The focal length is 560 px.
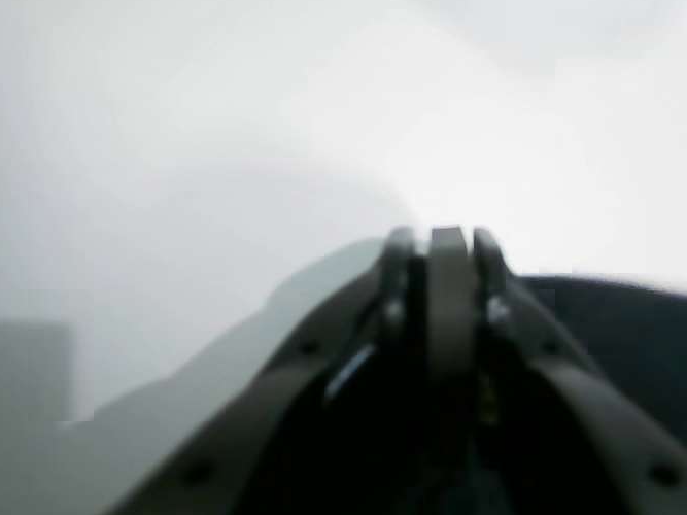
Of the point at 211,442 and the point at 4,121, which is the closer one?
the point at 211,442

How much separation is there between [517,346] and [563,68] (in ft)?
0.268

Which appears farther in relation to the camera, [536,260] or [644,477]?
[536,260]

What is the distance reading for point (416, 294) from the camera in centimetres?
10.6

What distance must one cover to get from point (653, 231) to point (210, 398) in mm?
110

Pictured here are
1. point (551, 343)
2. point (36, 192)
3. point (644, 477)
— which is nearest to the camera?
point (644, 477)

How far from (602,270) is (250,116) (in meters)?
0.088

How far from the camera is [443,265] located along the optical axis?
104 mm

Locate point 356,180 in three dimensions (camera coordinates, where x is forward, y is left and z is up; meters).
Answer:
(0.125, -0.004, 0.017)

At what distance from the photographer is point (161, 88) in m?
0.125

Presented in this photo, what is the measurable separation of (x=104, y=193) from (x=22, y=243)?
0.018m

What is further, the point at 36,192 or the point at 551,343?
the point at 36,192

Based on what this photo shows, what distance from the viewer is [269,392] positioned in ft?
0.256

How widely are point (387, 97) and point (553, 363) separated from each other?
0.245 ft

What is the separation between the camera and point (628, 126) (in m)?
0.131

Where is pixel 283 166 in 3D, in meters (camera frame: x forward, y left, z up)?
(0.125, 0.012, 0.020)

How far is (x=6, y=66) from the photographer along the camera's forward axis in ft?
0.406

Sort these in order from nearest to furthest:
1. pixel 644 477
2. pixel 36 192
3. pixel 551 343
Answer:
pixel 644 477 → pixel 551 343 → pixel 36 192

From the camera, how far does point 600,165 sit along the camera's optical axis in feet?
0.425

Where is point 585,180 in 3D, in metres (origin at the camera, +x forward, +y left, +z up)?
(0.129, -0.059, 0.019)

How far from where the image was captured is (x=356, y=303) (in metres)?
0.096

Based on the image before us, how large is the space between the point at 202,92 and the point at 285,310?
1.94 inches

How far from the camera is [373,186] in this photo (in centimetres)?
12.6
